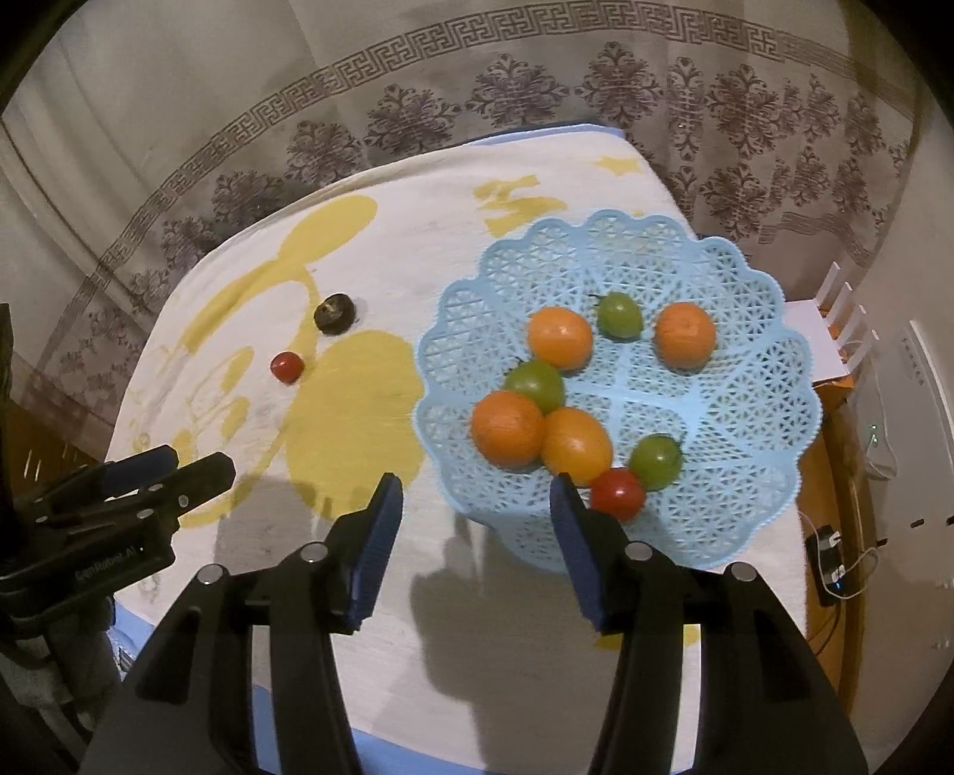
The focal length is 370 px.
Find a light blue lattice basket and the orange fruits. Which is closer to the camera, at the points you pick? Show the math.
Light blue lattice basket: at (746, 507), depth ≈ 12.4 cm
Orange fruits: at (540, 436), depth ≈ 16.8 cm
Compare the depths: 12.4 < 16.8
Answer: light blue lattice basket
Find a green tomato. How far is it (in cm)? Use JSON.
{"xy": [535, 385], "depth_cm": 19.2}
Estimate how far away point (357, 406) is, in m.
0.264
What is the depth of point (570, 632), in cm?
15.3
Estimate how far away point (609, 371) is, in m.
0.212
